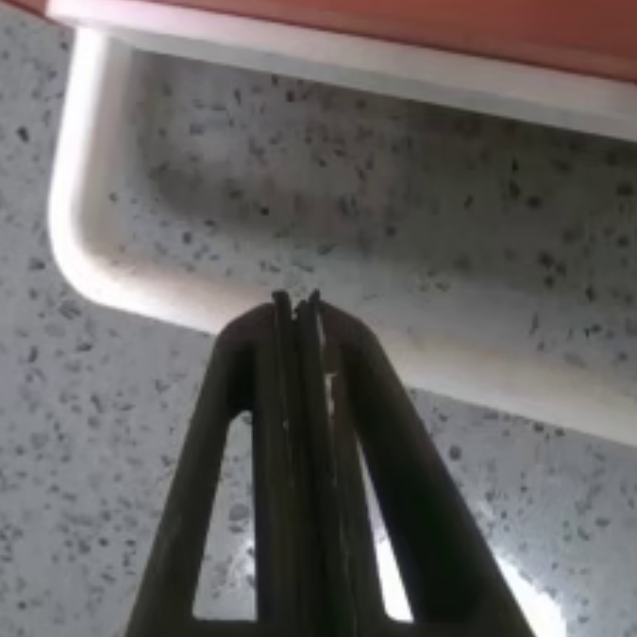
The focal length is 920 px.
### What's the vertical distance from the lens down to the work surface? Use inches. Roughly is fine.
8 inches

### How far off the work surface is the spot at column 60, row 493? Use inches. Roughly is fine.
0 inches

